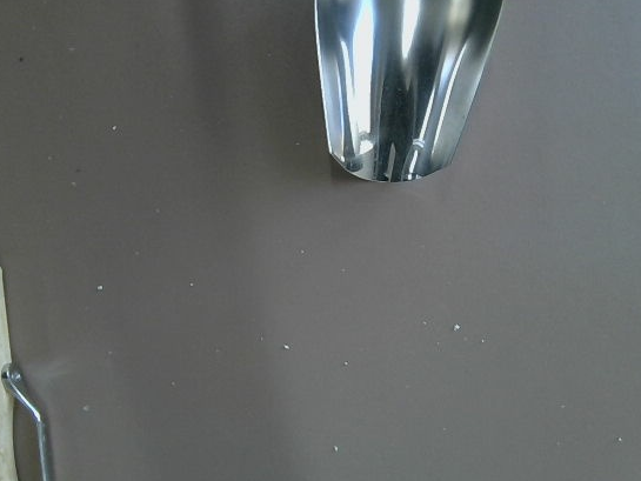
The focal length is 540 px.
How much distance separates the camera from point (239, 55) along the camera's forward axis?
1.041 feet

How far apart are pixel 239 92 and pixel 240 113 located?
0.012 metres

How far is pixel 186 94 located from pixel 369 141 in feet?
0.368

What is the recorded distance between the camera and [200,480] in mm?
334

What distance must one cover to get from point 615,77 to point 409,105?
0.126 metres

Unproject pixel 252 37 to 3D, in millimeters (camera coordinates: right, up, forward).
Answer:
(-40, 119, 316)

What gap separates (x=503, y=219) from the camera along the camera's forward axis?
323 millimetres

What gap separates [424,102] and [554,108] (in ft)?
0.273

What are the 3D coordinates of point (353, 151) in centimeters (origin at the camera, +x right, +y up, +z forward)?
(1.8, 5.0, 30.3)

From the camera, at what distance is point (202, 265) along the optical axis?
0.326 meters

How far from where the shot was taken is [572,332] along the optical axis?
1.073 ft

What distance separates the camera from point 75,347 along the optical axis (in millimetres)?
329

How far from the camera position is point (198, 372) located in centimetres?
33.0

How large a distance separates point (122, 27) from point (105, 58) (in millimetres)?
21

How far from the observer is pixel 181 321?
0.328 meters

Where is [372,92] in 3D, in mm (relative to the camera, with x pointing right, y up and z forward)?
(28, 80, 295)

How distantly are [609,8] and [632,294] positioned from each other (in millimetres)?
167

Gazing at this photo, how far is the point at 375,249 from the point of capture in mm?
325
